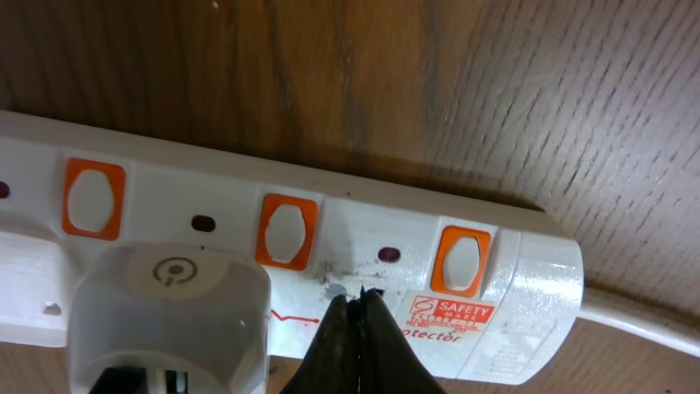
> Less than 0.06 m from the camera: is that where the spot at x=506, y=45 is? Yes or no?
no
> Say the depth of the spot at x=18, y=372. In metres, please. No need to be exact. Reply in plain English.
Roughly 0.18 m.
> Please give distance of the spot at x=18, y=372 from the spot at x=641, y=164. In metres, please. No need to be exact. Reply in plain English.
Close to 0.29 m.
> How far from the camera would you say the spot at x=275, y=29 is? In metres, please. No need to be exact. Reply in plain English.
Roughly 0.10 m.
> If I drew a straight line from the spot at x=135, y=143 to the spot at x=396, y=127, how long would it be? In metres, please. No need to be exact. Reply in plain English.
Approximately 0.08 m.
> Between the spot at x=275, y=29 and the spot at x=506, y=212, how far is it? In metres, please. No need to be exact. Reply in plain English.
Roughly 0.09 m in a straight line.
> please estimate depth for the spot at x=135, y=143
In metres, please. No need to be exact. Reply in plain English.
About 0.11 m.
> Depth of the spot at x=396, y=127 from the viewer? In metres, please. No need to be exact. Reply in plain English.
I'd say 0.12 m.
